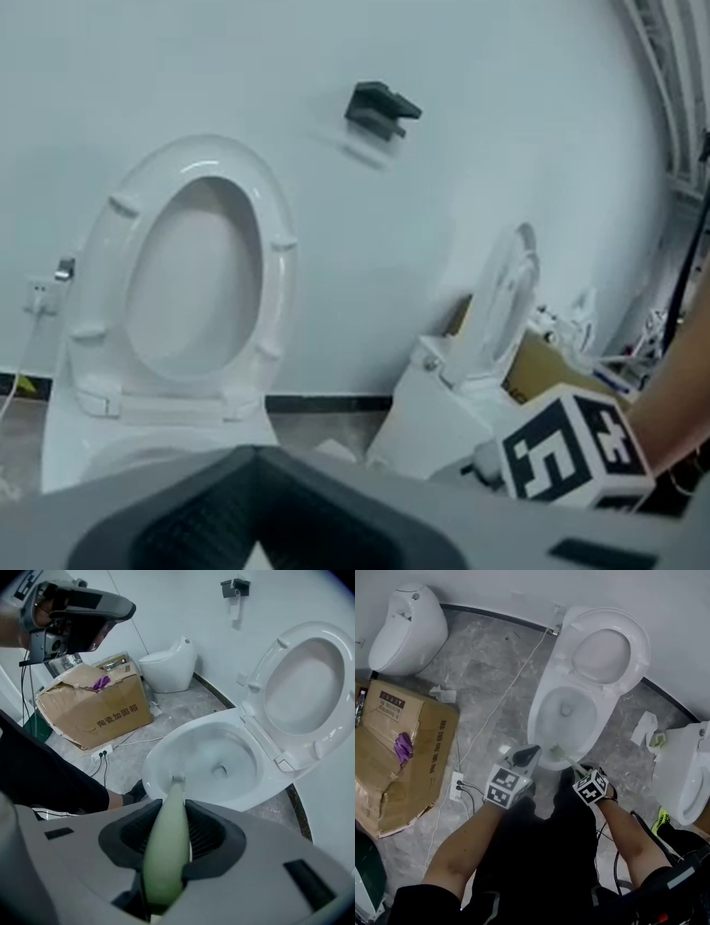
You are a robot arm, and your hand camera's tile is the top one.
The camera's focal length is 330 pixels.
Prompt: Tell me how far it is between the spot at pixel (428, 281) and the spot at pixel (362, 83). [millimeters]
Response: 779 mm

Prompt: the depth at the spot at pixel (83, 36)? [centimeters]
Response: 43.1 cm

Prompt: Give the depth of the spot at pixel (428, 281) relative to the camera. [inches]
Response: 53.3 in

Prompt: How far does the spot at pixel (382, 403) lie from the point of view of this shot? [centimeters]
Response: 153.4 cm

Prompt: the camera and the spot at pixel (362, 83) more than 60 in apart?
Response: Nope

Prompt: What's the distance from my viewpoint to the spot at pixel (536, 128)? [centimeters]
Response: 138.2 cm

